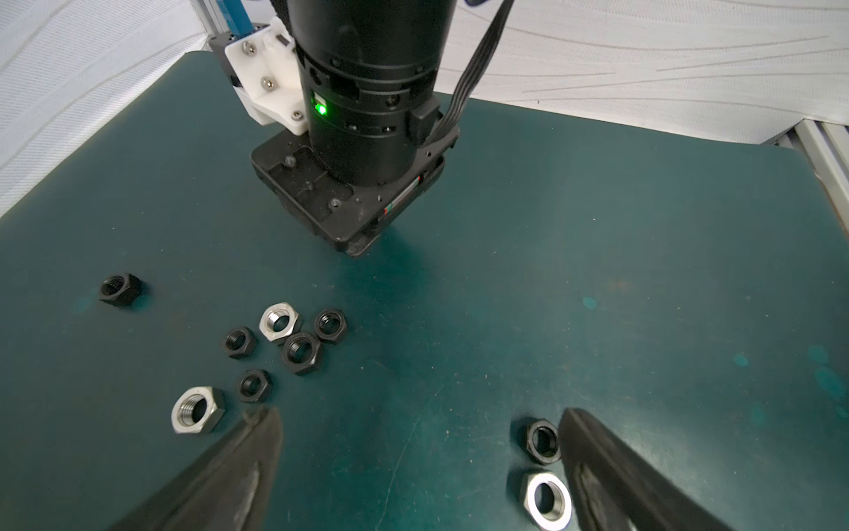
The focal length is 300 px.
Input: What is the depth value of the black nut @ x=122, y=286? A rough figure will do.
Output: around 8 inches
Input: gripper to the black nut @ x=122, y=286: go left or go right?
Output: left
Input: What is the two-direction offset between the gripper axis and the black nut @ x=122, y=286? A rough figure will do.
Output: 8 inches to the left, 1 inch down
